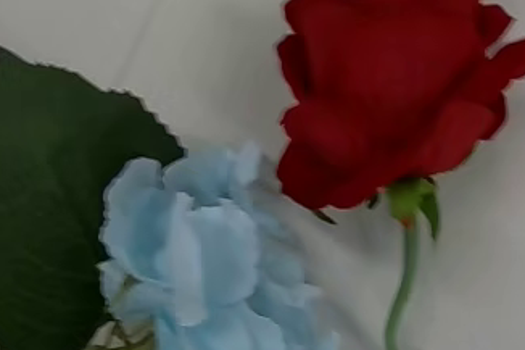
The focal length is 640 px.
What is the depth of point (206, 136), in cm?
26.2
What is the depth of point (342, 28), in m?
0.186
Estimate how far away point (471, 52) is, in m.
0.179
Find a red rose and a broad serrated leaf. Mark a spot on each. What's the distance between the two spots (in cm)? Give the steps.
Red rose: at (374, 84), depth ≈ 18.0 cm
Broad serrated leaf: at (33, 181), depth ≈ 19.9 cm
Gap in the image plane ≈ 10.8 cm
Depth gap = 19.9 − 18.0 = 1.9 cm
Total distance = √(gap in the image plane² + depth gap²) = √(10.8² + 1.9²) = 11.0 cm
